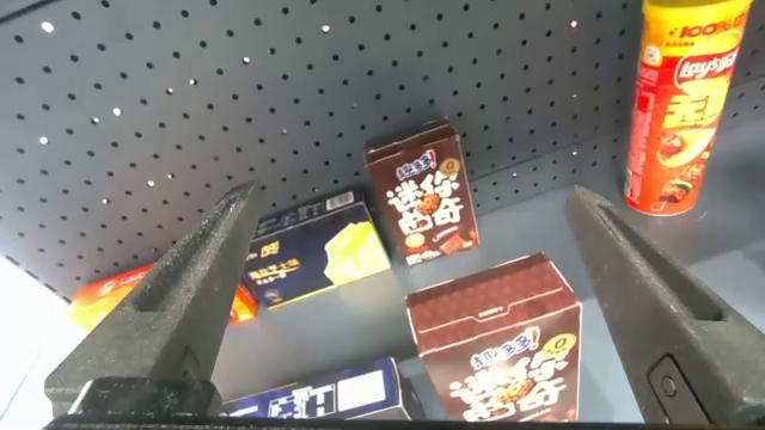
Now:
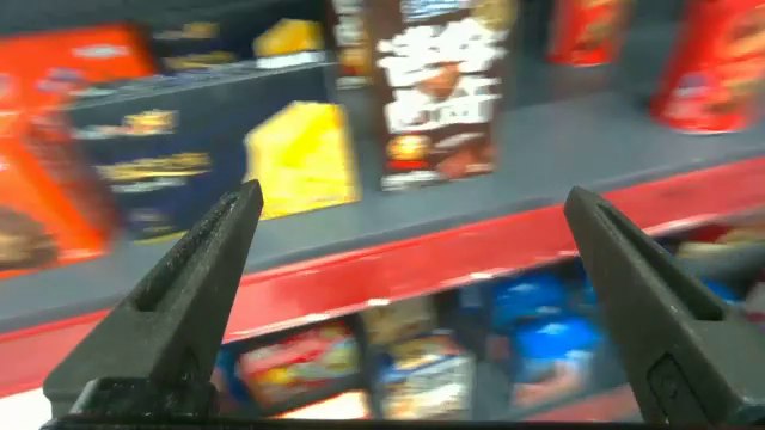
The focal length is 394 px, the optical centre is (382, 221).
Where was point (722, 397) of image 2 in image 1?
on the gripper
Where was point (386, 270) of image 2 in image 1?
out of view
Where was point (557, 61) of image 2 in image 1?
[637, 208]
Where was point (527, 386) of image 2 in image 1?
out of view
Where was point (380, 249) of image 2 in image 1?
out of view
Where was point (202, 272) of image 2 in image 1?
on the gripper
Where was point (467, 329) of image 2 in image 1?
out of view
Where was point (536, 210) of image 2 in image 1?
out of view
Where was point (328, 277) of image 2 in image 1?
out of view
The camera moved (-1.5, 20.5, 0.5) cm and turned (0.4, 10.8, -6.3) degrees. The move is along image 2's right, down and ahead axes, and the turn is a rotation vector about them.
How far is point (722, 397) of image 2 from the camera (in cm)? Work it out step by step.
Same point in image 1: it moves with the camera, so can't triangulate
Estimated depth ≈ 6.5 cm
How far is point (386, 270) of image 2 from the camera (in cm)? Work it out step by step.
Same point in image 1: out of view, so can't triangulate
Estimated depth ≈ 27.4 cm
